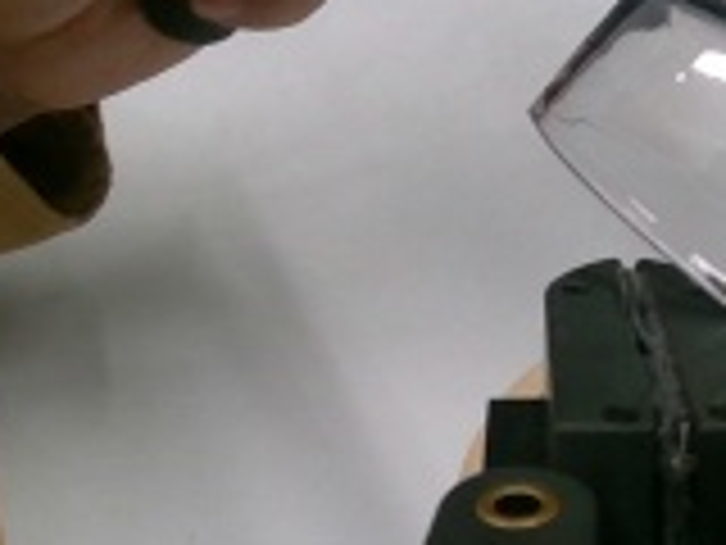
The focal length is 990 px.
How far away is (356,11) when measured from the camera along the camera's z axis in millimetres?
466

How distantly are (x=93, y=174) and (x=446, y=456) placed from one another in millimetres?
139

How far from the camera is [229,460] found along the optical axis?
285 millimetres

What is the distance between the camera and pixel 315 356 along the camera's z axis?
1.005 ft

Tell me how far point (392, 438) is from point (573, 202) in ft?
0.361

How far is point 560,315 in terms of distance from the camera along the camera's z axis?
0.309 ft

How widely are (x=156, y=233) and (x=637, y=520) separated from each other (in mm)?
312

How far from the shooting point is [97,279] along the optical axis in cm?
35.8

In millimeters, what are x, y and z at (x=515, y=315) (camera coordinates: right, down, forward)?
(47, 13, 300)

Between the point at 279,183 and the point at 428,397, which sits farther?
the point at 279,183

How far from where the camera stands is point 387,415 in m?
0.283

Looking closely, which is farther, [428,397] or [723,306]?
[428,397]

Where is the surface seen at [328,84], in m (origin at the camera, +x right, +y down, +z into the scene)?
(-0.012, -0.079, 0.422)

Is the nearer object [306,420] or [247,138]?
[306,420]

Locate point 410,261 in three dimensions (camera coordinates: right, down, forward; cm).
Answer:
(1.7, -0.4, 32.8)

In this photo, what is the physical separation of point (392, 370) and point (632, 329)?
0.205 meters

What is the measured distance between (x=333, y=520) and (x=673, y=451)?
0.638 feet

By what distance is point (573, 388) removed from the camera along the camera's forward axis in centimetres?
8.0

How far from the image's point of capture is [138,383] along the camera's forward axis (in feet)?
1.036

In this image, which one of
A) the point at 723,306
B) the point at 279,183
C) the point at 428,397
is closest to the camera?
the point at 723,306

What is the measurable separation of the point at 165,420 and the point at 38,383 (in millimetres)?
49

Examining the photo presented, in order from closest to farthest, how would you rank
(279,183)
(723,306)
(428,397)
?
(723,306), (428,397), (279,183)

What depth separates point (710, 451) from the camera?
71 mm
